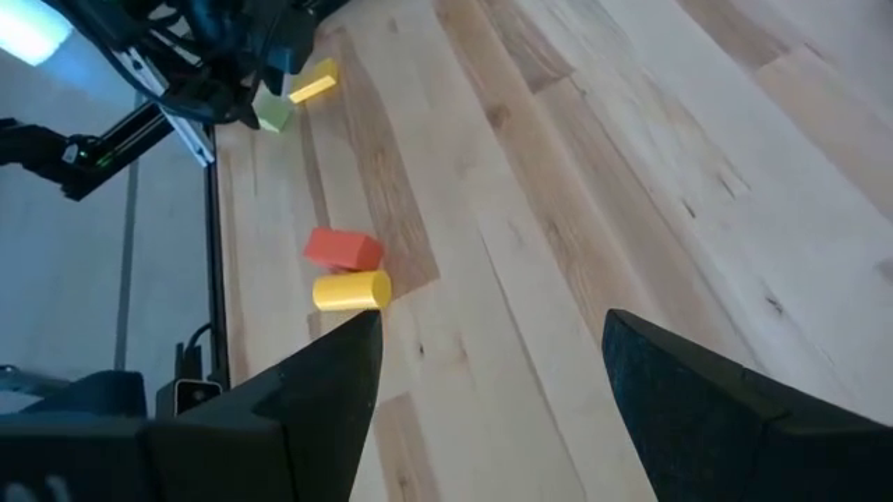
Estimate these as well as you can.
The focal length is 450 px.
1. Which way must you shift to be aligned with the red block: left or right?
left
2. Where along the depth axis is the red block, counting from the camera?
0.382 meters
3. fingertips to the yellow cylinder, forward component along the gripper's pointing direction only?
0.239 meters
